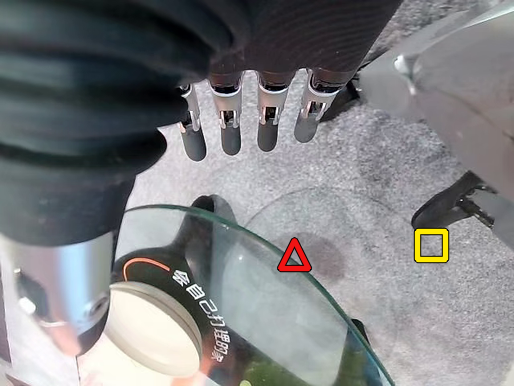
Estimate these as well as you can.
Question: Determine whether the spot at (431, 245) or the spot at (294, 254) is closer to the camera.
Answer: It's the spot at (431, 245).

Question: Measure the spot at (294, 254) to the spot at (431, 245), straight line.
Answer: Approximately 13.4 inches.

